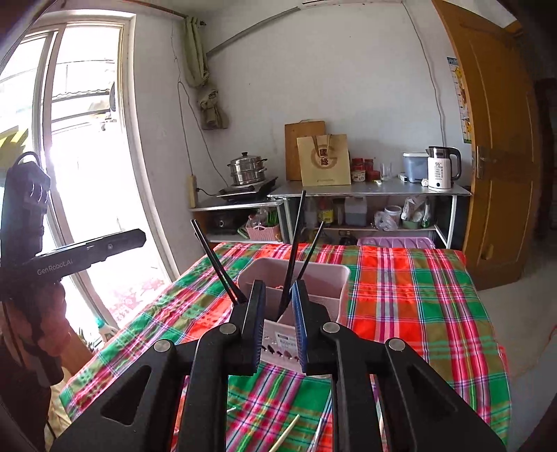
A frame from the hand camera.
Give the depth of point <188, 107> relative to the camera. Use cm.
133.8 cm.
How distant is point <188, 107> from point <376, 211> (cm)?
162.0 cm.
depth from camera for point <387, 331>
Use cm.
29.9 cm.
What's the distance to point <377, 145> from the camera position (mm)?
1303 mm.
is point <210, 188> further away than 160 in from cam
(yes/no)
No.
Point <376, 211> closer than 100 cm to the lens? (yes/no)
No.
